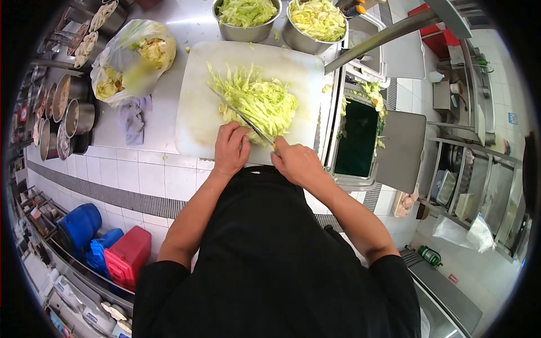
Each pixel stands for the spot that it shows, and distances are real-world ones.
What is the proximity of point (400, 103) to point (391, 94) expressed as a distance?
16.2 cm

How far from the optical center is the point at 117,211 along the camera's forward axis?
1.238 meters

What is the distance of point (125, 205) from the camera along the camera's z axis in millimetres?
1255

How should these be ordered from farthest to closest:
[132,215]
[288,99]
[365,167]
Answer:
[132,215] → [365,167] → [288,99]

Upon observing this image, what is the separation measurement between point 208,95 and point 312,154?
30.6cm

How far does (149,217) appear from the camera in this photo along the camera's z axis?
1311mm

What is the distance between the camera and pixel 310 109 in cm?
45.8

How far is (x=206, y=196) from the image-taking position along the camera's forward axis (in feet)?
1.247

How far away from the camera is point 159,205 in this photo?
4.336 feet

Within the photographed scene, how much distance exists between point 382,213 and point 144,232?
2599 millimetres

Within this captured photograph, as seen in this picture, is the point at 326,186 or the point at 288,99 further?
the point at 288,99

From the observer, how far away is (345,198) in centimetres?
33.0

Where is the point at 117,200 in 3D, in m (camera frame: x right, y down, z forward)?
(-1.543, 0.259, 1.214)

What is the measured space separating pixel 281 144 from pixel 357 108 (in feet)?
2.808

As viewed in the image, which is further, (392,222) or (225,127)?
(392,222)

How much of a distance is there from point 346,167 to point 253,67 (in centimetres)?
79.5

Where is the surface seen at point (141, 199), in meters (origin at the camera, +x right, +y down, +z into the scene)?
(-1.228, 0.230, 1.289)

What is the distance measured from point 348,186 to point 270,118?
55.0cm

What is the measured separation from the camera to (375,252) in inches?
11.48

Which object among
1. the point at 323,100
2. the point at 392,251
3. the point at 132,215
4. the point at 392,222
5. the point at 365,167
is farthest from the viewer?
the point at 392,222

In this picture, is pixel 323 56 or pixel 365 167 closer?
pixel 323 56

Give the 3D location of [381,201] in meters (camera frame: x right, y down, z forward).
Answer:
(1.218, 0.297, 1.640)

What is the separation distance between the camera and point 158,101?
0.410 metres
